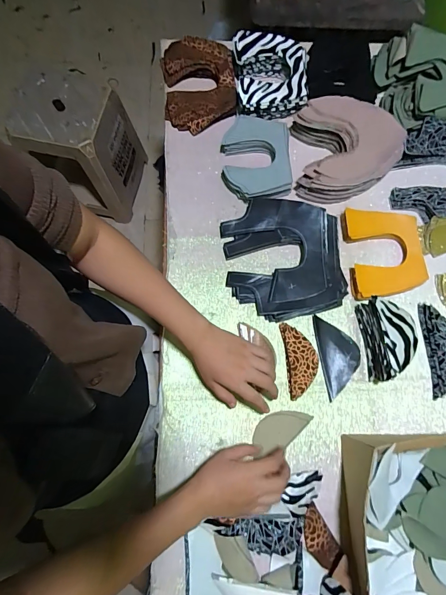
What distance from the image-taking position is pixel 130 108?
150.5cm

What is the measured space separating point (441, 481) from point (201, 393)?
1.197 ft

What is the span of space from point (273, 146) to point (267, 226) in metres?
0.154

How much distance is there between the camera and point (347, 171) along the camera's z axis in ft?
1.834

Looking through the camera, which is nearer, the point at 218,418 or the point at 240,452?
the point at 240,452

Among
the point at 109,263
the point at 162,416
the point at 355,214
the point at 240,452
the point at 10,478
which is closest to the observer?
the point at 10,478

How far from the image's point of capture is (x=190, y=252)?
57.7 cm

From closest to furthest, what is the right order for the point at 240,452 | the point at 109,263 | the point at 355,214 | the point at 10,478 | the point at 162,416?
the point at 10,478, the point at 109,263, the point at 240,452, the point at 162,416, the point at 355,214

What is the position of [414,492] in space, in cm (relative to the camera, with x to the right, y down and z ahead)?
(26.6, 27.0, 45.4)

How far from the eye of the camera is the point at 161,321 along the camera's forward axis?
17.13 inches

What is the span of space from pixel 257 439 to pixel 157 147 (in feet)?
4.276

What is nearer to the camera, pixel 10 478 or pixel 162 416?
pixel 10 478

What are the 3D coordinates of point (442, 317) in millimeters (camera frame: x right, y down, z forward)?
(359, 32, 536)

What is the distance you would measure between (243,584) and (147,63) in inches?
72.46

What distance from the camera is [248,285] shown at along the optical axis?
54.9cm

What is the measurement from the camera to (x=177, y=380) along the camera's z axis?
20.63 inches

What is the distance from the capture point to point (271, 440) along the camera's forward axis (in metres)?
0.501

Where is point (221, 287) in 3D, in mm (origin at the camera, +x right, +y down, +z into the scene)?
(-2, -16, 565)

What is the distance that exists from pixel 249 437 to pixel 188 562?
177 mm

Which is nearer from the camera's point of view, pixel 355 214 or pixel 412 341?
pixel 412 341

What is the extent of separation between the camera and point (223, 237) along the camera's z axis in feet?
1.898

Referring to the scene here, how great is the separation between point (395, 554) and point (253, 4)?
3.466ft

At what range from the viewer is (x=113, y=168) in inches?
44.74
